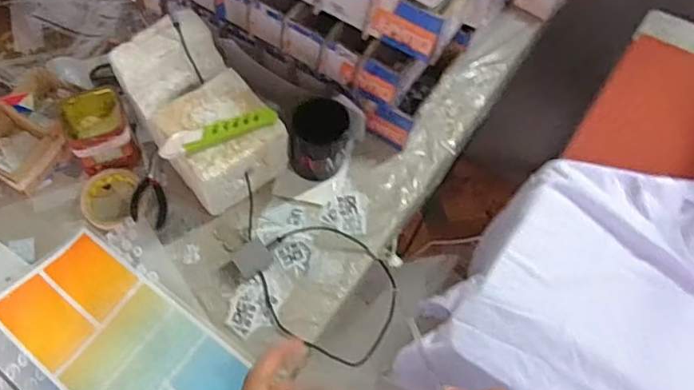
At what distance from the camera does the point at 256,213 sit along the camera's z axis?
2.503 feet

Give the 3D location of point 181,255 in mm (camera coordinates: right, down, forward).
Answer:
(-237, 86, 722)

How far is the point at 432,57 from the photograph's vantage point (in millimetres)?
711

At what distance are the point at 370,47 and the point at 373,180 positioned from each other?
7.56 inches

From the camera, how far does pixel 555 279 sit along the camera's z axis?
0.62 metres

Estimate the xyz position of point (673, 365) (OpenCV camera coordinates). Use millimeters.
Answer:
(322, 174, 584)

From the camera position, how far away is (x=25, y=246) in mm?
702

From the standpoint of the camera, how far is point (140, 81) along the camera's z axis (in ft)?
2.30

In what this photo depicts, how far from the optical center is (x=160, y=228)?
73.4 cm

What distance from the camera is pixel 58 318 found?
2.205 ft

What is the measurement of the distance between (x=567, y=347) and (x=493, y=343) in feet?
0.23

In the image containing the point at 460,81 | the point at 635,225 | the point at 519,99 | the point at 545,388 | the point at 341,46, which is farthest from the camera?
the point at 519,99

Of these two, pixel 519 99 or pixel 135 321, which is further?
pixel 519 99

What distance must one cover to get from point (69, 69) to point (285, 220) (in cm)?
44.4

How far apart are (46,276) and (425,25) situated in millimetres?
598

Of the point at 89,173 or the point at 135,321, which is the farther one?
the point at 89,173

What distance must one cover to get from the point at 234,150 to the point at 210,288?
0.634ft

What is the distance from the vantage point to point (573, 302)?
1.990 feet

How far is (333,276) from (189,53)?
0.38 metres

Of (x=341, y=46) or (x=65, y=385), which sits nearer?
(x=65, y=385)

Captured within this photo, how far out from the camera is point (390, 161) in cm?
82.3

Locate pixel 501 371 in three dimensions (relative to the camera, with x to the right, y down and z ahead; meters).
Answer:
(0.157, 0.185, 0.576)

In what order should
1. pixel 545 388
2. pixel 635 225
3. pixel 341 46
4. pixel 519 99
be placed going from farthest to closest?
pixel 519 99 → pixel 341 46 → pixel 635 225 → pixel 545 388
